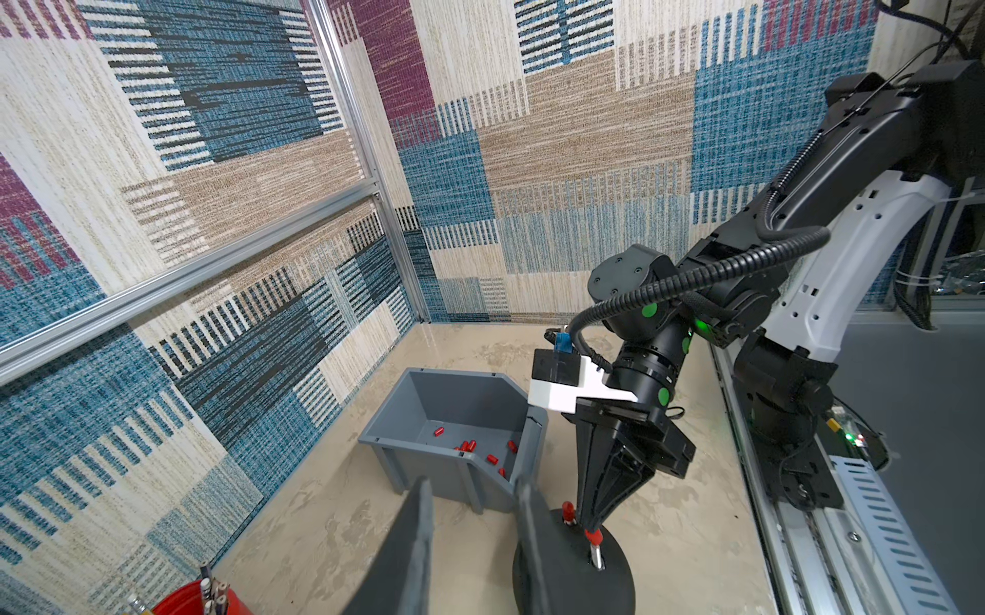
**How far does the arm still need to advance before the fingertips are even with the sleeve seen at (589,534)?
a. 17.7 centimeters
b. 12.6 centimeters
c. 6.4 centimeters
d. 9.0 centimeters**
b

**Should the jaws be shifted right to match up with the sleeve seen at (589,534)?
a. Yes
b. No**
a

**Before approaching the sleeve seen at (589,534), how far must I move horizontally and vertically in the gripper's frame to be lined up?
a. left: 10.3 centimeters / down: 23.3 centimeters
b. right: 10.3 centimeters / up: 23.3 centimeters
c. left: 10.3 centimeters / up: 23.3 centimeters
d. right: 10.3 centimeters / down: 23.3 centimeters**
d

